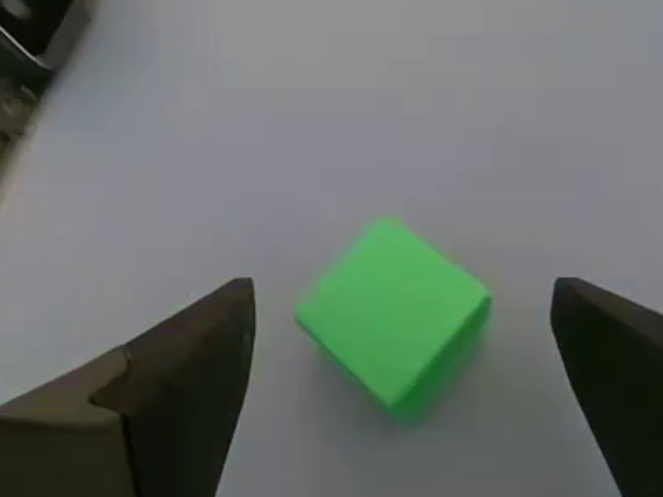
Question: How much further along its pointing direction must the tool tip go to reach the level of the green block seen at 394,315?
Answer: 0.9 cm

